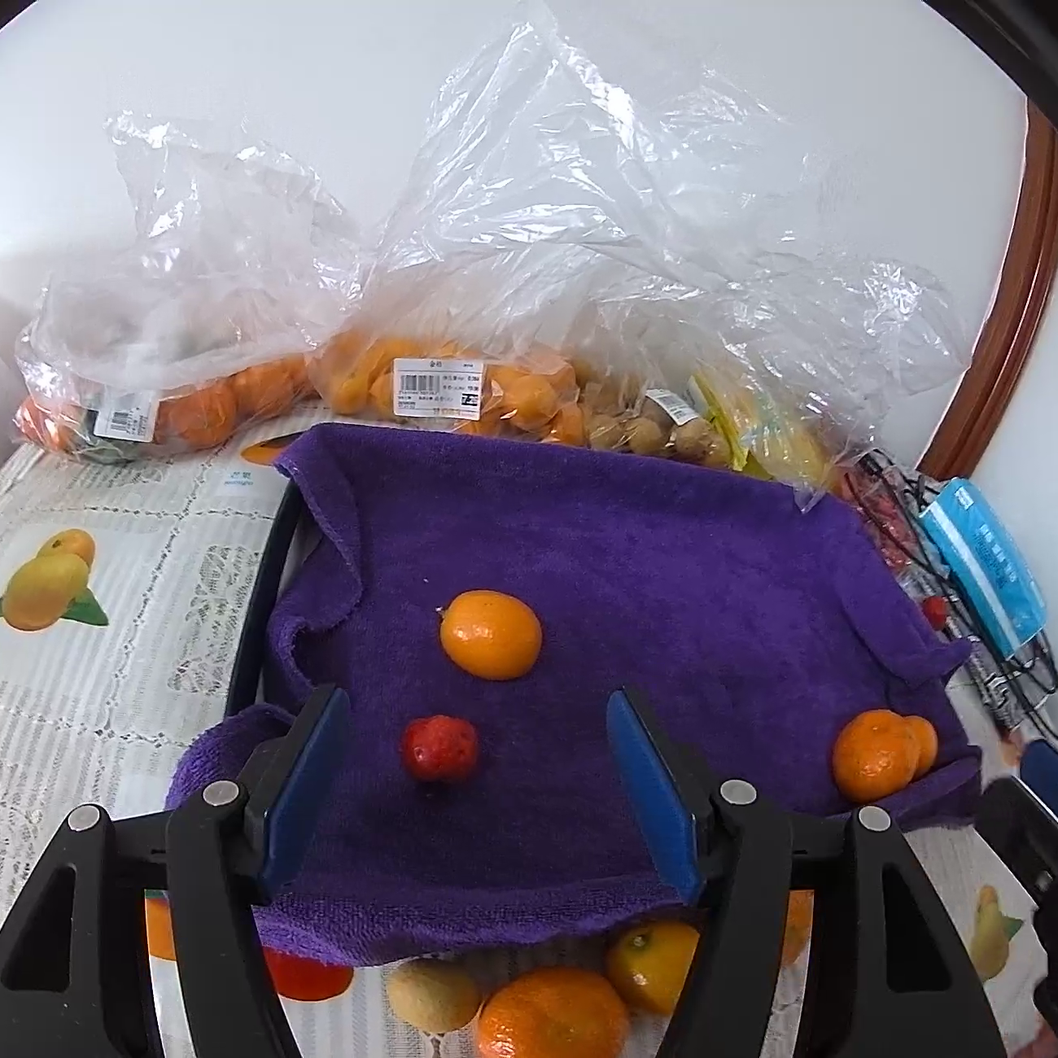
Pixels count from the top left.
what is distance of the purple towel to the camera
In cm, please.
~22.9 cm
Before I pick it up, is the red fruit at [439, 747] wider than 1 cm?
Yes
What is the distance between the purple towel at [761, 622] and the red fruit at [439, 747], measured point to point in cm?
~18.2 cm
